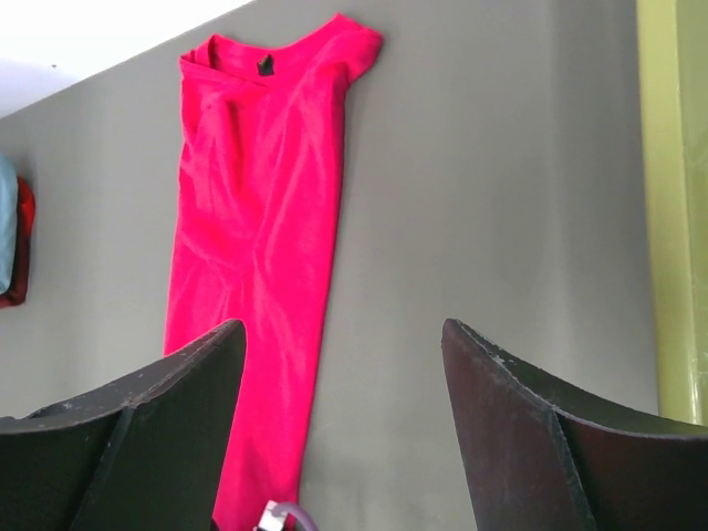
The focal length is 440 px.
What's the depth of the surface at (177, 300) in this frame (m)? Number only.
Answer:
0.45
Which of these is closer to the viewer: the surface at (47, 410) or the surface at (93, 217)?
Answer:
surface at (47, 410)
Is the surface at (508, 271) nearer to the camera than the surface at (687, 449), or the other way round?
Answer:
surface at (687, 449)
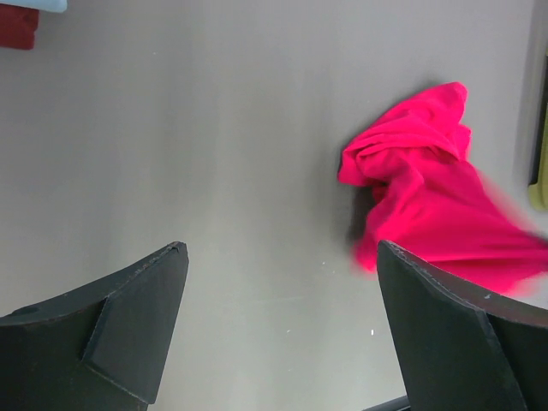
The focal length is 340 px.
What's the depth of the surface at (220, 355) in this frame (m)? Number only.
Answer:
0.37
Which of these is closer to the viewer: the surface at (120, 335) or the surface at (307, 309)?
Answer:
surface at (120, 335)
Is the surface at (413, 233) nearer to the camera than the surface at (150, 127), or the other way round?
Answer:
surface at (150, 127)
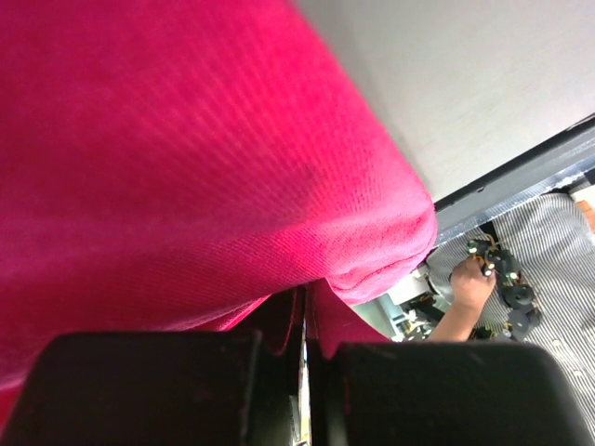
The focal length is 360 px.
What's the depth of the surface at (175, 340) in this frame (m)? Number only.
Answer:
0.03
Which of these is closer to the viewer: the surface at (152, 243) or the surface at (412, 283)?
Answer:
surface at (152, 243)
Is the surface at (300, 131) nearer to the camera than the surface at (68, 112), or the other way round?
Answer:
surface at (68, 112)
